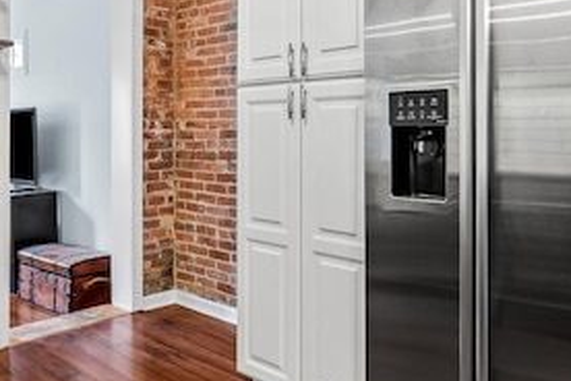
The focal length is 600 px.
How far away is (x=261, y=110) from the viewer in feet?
8.72

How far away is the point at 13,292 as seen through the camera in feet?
15.5

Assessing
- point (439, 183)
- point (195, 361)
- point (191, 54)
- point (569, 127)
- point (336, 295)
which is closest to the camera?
point (569, 127)

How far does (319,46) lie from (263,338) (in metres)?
1.29

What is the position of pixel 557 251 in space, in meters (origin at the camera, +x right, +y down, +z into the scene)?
(0.72, 0.16, 1.64)

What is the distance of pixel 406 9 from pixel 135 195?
8.43 feet

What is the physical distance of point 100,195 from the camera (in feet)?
15.5

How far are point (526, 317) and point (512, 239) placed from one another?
0.72 feet

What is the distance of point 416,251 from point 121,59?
9.24 feet

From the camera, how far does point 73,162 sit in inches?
198

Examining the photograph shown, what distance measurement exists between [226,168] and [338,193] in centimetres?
162

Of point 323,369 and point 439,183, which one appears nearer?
point 439,183

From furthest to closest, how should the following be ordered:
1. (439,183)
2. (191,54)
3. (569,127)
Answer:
1. (191,54)
2. (439,183)
3. (569,127)

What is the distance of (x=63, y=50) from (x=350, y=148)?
3739 millimetres

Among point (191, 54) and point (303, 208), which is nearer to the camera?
point (303, 208)

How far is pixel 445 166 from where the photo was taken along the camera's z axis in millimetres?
1914

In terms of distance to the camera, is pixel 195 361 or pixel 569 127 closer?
pixel 569 127

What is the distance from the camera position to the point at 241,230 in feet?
9.11

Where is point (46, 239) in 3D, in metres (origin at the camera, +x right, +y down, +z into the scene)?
(-2.06, 0.42, 5.10)

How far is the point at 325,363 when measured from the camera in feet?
7.95

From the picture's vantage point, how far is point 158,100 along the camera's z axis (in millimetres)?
4128

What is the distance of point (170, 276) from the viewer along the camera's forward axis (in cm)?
426

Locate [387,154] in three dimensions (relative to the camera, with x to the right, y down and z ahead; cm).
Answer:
(34, -12, 203)
